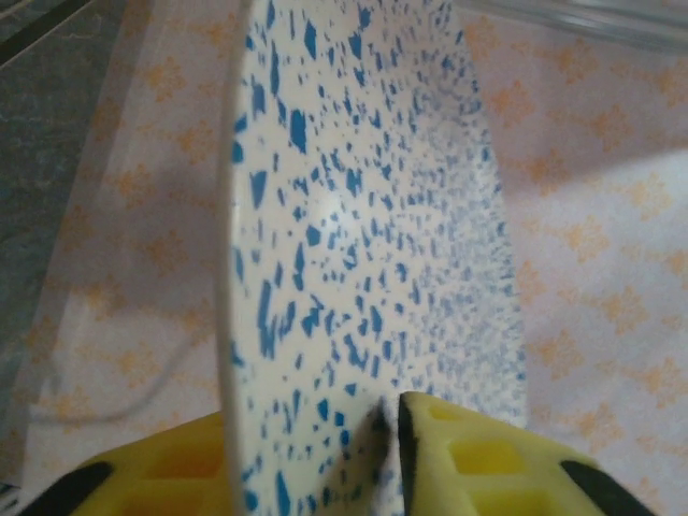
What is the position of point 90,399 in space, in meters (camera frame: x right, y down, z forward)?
(-0.305, 0.173, 0.515)

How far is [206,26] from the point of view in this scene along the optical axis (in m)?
0.533

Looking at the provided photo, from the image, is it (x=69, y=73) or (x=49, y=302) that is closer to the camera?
(x=69, y=73)

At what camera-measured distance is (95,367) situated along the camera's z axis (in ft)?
1.697

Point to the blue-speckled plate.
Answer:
[366,214]

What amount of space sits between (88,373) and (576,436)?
59.5 cm

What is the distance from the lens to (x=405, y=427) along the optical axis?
8.0 centimetres

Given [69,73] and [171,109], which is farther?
[171,109]

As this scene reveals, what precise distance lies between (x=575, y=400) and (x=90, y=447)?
1.932 ft

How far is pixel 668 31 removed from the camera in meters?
0.494

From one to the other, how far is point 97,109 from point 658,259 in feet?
2.351

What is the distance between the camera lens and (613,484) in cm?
5.7

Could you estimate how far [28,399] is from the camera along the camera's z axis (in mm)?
515

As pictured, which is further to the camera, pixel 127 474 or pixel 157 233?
pixel 157 233

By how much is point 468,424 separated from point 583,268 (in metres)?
0.511

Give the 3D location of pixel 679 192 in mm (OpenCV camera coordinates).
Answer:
(413, -80, 506)

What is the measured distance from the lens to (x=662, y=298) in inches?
19.70

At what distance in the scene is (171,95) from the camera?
1.741ft
